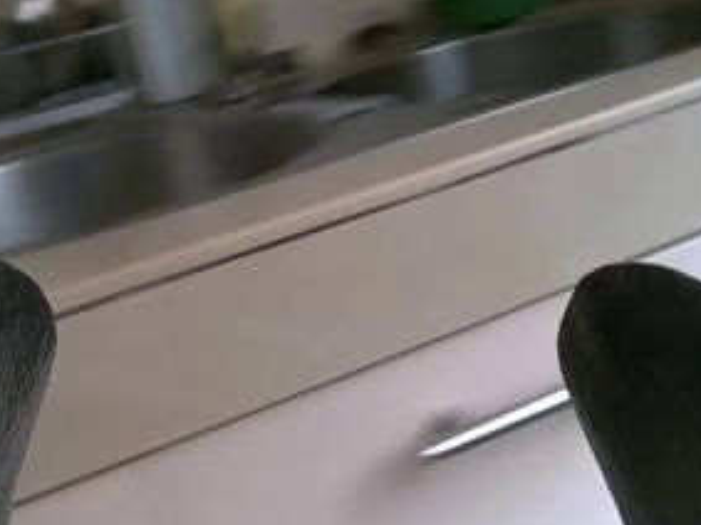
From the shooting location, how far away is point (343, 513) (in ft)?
1.628

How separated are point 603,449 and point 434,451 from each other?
0.404m

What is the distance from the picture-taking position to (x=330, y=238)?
457 millimetres

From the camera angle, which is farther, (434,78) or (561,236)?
(434,78)

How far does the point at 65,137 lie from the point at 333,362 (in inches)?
19.76

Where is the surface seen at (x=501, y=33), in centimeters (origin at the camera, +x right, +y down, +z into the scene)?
(14.8, -22.8, 100.4)

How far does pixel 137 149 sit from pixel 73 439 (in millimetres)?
484

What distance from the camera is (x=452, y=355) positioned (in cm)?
50.5

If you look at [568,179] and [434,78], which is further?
[434,78]

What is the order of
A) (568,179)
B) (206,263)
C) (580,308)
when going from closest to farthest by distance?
1. (580,308)
2. (206,263)
3. (568,179)

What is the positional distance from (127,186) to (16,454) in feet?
2.622

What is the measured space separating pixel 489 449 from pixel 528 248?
105 mm

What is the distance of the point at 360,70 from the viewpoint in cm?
96.1

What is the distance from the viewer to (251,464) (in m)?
0.467

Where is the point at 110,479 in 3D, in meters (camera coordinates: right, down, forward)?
(-0.105, 0.094, 0.435)

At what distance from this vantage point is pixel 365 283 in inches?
18.51

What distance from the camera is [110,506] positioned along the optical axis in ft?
1.438

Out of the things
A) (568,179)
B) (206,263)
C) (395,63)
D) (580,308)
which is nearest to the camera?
(580,308)

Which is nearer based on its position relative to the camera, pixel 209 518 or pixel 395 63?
pixel 209 518

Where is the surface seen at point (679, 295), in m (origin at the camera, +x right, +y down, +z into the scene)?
(0.029, 0.003, 0.093)

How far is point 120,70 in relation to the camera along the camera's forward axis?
2.984ft

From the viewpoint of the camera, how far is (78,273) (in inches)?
16.83

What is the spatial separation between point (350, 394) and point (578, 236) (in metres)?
0.144
